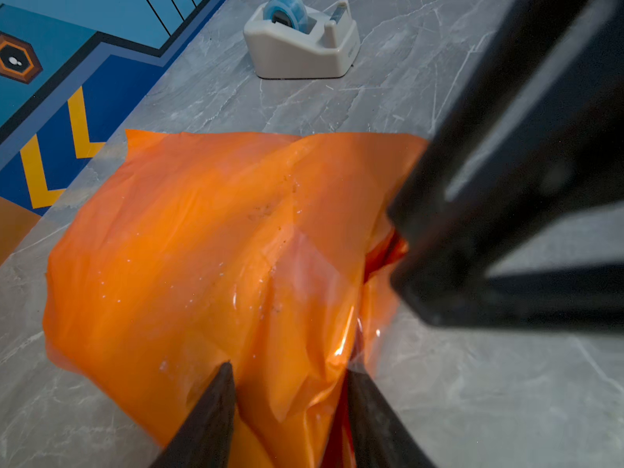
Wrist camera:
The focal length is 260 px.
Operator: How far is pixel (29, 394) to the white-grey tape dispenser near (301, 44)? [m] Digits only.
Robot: 0.383
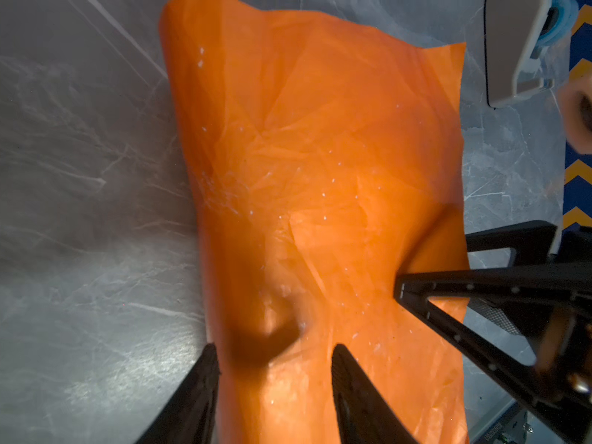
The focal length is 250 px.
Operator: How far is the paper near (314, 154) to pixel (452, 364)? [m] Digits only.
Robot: 0.158
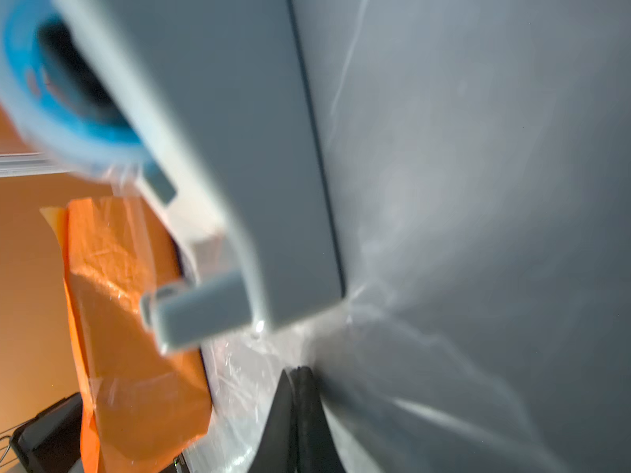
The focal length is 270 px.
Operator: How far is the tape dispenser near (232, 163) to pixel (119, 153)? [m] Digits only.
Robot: 0.027
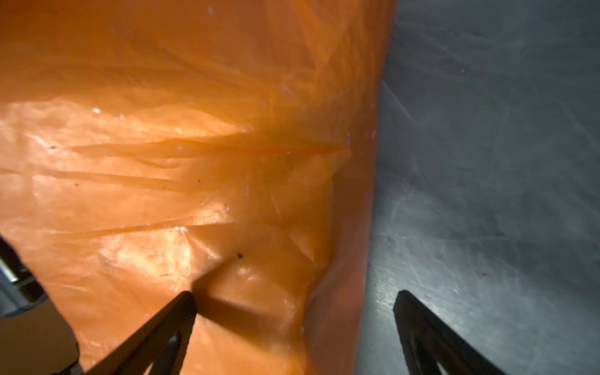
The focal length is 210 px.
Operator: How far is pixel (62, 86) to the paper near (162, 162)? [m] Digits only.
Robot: 0.034
